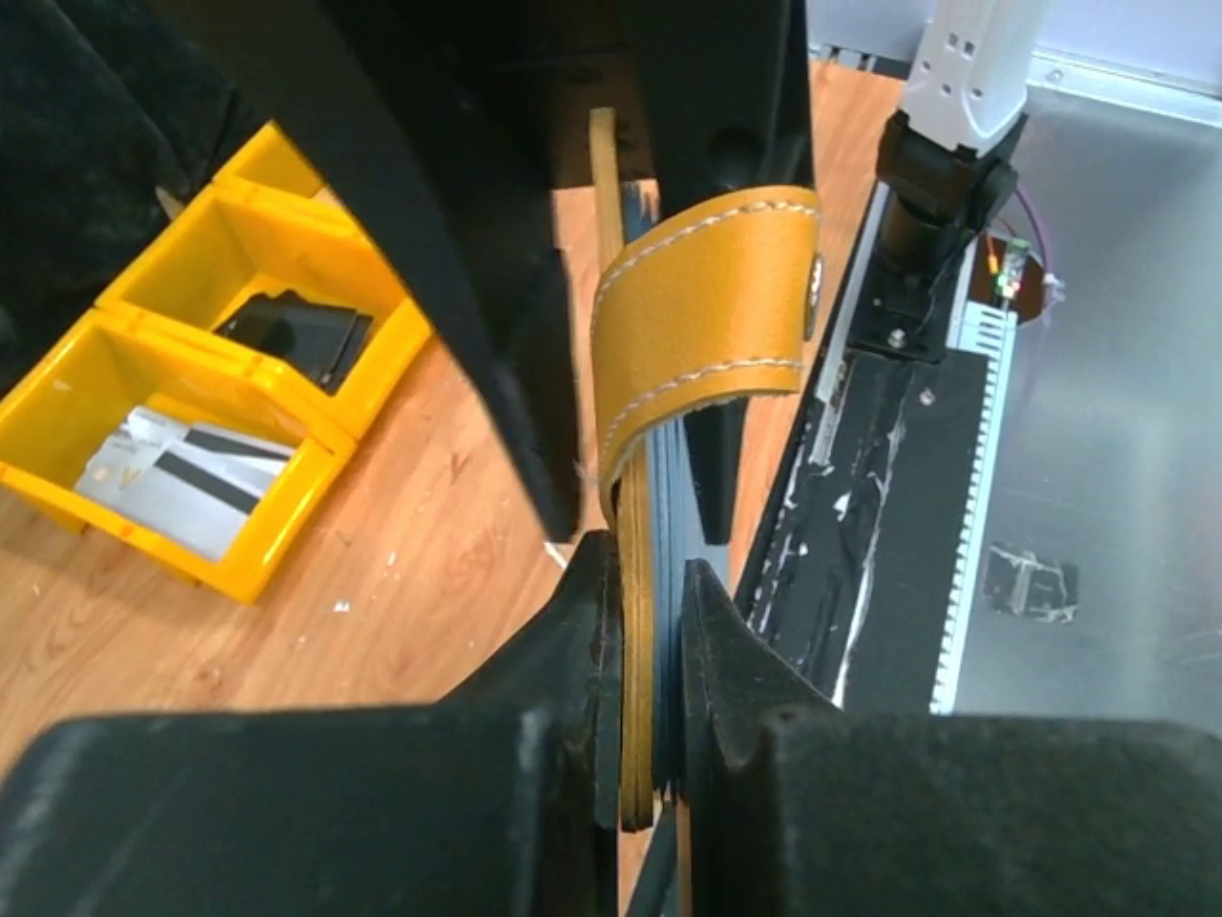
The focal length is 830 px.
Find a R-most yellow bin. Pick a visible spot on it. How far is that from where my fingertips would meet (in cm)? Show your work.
Where the fingertips would meet: pixel (660, 570), depth: about 14.9 cm
R-most yellow bin: pixel (117, 367), depth: about 53.3 cm
Forward = object depth - fingertip depth = 53.3 - 14.9 = 38.4 cm
Right of the fingertips: about -35.6 cm
Down from the fingertips: about -8.3 cm
Total distance = sqrt(forward^2 + right^2 + down^2) = sqrt(38.4^2 + (-35.6)^2 + (-8.3)^2) = 53.0 cm
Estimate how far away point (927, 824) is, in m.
0.032
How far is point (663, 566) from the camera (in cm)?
10.6
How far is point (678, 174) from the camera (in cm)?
11.5
